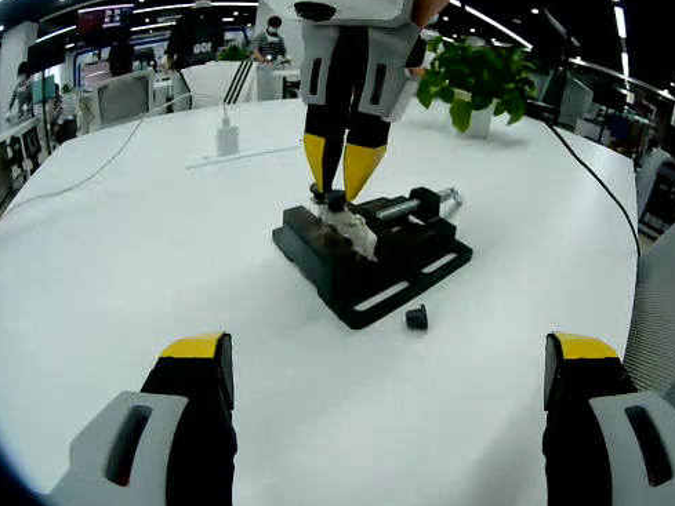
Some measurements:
Tell me the distance between the rubber stopper at pixel <336, 201> and the spot at pixel <413, 283>. Answer in a sentence.
A string stretched from the rubber stopper at pixel <336, 201> to the spot at pixel <413, 283> would measure 9.2cm.
Camera-wise, the spot at pixel <414, 382> or the rubber stopper at pixel <336, 201>, which is closer? Answer in a sentence.
Between the spot at pixel <414, 382> and the rubber stopper at pixel <336, 201>, the one more in the foreground is the spot at pixel <414, 382>.
Can you tell how far the spot at pixel <378, 382> is from the camera? Answer in a sentence.
The camera sees the spot at pixel <378, 382> at a depth of 17.0cm.
